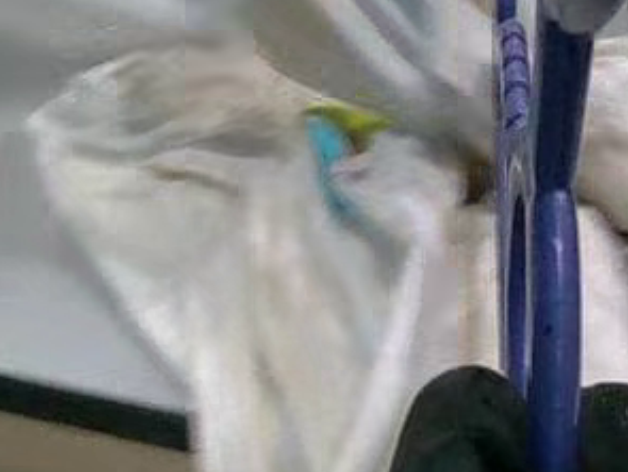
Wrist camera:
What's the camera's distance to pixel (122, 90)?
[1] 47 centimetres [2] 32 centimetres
1
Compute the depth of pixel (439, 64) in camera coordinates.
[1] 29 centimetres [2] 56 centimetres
1
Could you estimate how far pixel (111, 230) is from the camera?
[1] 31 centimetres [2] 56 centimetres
1
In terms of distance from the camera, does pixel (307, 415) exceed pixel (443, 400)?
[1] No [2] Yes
2
